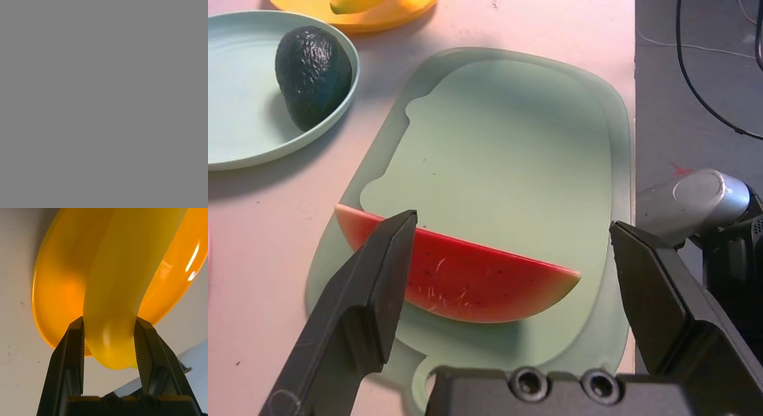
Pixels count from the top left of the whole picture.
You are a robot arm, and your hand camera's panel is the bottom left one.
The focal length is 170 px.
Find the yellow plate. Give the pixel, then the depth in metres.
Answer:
(60, 290), 0.137 metres

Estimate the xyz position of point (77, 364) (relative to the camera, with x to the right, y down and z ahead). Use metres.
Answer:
(-0.013, 0.025, 0.080)

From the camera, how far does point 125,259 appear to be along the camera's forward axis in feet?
0.301

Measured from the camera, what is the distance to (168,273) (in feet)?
0.666

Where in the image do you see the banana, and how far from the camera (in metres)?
(121, 290), 0.098 metres

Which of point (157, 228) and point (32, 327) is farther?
point (32, 327)

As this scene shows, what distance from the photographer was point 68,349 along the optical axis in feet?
0.289

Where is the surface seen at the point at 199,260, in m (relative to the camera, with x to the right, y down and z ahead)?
(0.109, -0.059, 0.199)

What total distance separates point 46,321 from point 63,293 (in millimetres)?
31

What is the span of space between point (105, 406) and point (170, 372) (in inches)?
1.42

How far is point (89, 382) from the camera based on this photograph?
0.291 meters

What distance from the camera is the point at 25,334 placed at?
15.1 cm

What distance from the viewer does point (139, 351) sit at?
0.363 feet

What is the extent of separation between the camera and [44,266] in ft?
0.383

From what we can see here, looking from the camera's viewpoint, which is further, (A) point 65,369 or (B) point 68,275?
(B) point 68,275

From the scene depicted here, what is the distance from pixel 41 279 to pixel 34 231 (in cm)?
3.3

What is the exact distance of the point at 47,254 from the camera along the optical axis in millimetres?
113

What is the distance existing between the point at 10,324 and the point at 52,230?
8.2cm
